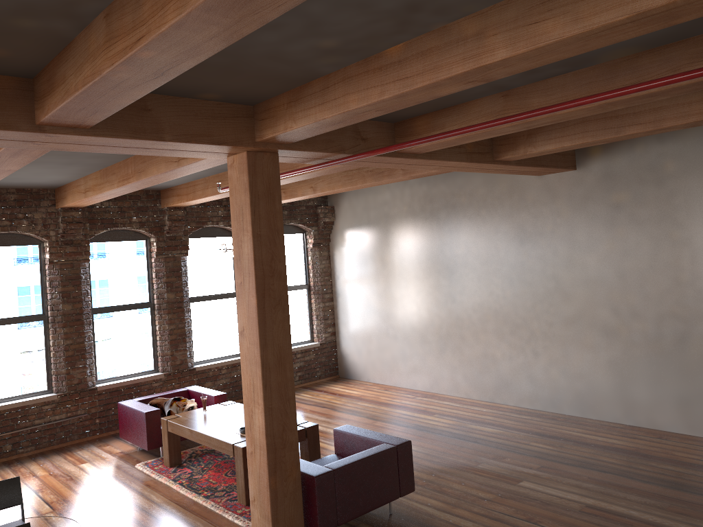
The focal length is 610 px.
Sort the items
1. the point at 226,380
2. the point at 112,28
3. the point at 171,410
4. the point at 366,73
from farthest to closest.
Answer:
the point at 226,380
the point at 171,410
the point at 366,73
the point at 112,28

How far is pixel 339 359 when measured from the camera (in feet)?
36.4

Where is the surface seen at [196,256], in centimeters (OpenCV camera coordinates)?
(-246, 34, 962)

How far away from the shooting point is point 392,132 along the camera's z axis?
212 inches

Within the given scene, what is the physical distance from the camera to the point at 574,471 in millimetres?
5890

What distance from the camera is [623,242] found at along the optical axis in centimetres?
714

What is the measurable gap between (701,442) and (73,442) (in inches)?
298

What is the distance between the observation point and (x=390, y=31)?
313 cm

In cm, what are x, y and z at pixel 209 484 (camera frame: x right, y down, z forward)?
(-145, 253, 617)

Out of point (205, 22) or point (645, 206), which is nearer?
point (205, 22)

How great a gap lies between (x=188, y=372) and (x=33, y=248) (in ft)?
9.28

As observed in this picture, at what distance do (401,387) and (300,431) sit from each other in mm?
4173

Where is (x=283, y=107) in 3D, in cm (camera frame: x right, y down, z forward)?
(-46, -87, 415)

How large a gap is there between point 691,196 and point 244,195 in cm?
491

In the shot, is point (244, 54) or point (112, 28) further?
point (244, 54)

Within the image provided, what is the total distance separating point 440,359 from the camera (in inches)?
366

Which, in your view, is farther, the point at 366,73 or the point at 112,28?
the point at 366,73

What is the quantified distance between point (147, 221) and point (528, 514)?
6.40 m

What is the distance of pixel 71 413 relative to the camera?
26.5 ft

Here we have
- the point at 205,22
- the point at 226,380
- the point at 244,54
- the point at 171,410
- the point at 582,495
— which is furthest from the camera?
the point at 226,380

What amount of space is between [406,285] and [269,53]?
6829 mm

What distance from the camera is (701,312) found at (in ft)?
21.4

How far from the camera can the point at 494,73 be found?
3067 millimetres
